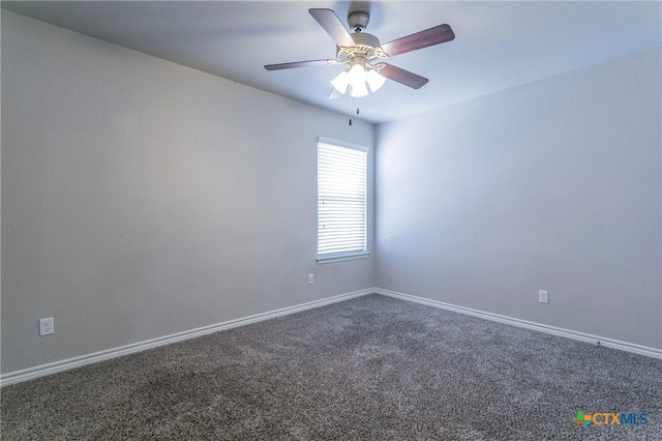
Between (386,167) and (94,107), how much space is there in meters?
3.23

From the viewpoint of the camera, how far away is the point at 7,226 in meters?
2.20

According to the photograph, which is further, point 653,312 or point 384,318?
point 384,318

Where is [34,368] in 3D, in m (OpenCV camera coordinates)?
(-1.99, 0.99, 2.29)

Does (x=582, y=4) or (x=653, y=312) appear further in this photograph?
(x=653, y=312)

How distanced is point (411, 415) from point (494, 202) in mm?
2443

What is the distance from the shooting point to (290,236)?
148 inches

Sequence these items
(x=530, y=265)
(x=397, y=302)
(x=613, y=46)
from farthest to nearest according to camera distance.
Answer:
(x=397, y=302), (x=530, y=265), (x=613, y=46)

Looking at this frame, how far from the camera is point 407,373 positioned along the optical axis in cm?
236

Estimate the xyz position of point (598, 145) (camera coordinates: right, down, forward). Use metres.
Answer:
(2.24, -0.63, 2.87)

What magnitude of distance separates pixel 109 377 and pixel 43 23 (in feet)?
7.96

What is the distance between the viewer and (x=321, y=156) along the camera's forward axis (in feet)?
13.4

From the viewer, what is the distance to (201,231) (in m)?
3.09

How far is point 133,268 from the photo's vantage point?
2.71 metres

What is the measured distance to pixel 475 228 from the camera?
12.1 ft

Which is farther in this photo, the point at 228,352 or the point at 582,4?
the point at 228,352

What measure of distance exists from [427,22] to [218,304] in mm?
2869

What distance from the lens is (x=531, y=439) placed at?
1.66 metres

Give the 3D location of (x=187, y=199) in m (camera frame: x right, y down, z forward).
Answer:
(-1.26, -0.19, 3.00)

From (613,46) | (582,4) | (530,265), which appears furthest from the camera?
(530,265)

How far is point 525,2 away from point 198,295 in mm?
3265

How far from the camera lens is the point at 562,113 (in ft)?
10.0

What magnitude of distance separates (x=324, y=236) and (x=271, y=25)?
93.9 inches
